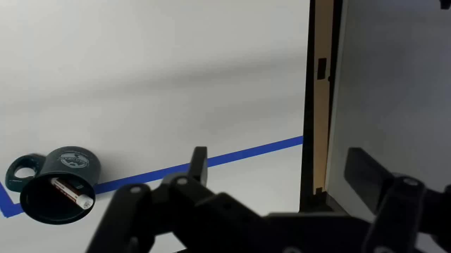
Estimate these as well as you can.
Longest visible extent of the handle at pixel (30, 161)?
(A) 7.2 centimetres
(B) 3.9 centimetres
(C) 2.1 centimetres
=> A
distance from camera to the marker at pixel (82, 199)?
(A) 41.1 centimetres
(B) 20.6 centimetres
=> A
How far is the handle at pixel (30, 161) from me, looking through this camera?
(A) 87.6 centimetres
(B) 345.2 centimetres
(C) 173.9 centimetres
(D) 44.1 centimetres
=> D
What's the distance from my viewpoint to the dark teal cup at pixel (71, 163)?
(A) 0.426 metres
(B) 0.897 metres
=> A
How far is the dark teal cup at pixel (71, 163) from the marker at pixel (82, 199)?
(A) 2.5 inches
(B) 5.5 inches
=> A
